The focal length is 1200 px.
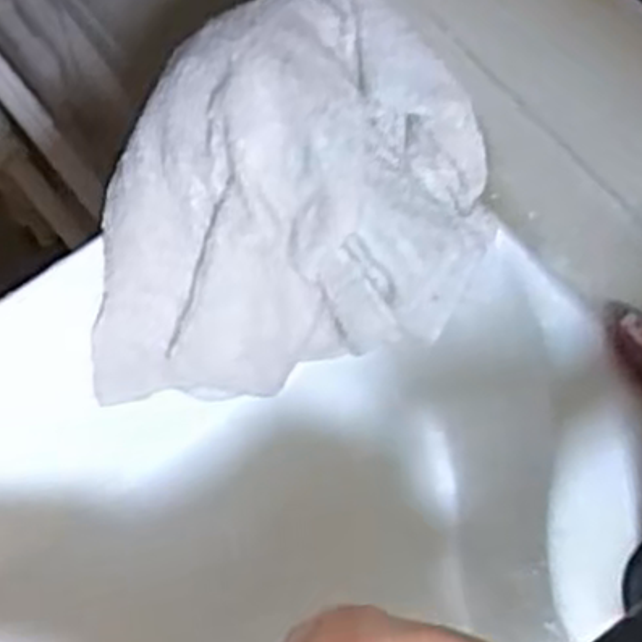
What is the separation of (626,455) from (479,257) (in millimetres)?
92

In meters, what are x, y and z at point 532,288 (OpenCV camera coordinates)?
(0.081, -0.013, 0.470)

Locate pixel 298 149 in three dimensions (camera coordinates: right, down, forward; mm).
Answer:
(-9, -65, 453)

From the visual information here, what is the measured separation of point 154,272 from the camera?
47.3 cm

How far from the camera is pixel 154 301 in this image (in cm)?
47.9

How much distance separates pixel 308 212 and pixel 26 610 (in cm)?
21.5

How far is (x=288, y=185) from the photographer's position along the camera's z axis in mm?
460

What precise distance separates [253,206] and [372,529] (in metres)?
0.16

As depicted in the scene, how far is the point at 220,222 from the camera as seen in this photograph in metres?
0.46

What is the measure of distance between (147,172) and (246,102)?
0.05 meters

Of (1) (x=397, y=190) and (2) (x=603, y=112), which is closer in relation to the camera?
(2) (x=603, y=112)

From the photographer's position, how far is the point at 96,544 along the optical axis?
515mm

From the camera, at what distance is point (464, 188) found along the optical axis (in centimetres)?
46.4

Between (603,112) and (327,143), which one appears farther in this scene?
(327,143)

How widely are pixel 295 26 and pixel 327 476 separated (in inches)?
7.52

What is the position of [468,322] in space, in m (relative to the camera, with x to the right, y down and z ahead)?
(0.061, 0.001, 0.513)

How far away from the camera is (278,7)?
46.8 cm

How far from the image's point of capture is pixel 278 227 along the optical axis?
1.534ft

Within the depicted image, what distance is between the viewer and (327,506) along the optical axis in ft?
1.72

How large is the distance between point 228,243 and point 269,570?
0.16 meters
